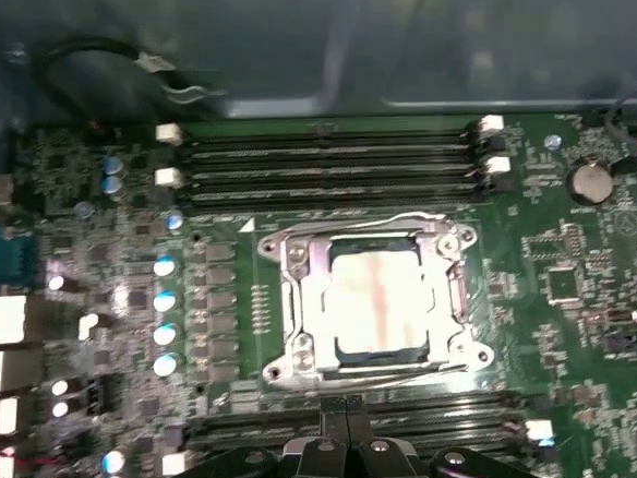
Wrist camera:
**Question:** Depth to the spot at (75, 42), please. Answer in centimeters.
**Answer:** 14.5

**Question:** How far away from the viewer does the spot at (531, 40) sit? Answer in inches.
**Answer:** 6.6

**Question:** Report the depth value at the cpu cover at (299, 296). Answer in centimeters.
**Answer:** 19.0

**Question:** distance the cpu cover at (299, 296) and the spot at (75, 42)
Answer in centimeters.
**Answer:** 12.5

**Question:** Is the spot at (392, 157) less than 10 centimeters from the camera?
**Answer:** no

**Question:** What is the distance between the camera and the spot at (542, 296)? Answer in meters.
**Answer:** 0.204

